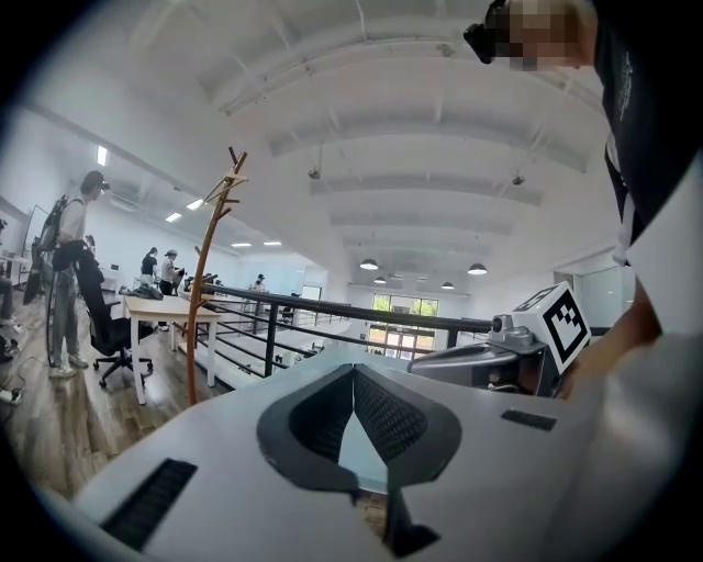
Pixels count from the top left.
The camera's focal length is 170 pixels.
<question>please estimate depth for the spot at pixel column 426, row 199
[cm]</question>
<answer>365.8</answer>
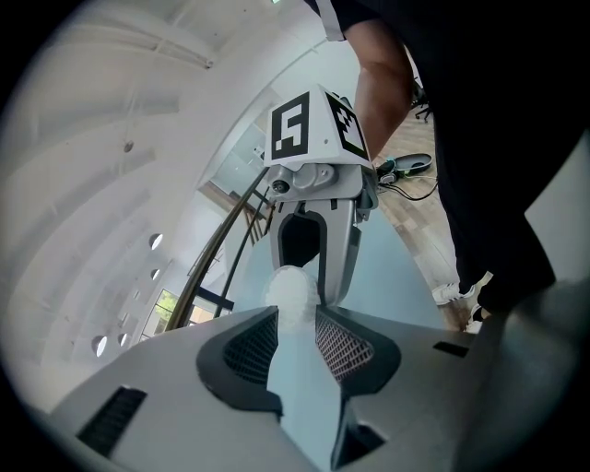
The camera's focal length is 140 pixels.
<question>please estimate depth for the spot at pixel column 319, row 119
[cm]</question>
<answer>8.3</answer>
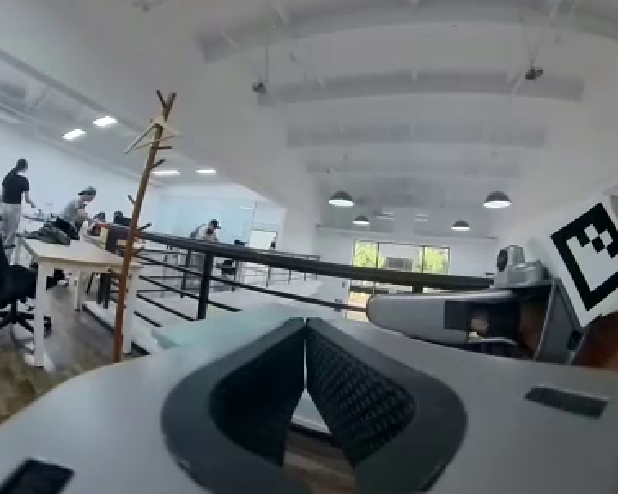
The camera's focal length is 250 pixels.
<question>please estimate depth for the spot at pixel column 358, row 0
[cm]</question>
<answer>186.0</answer>
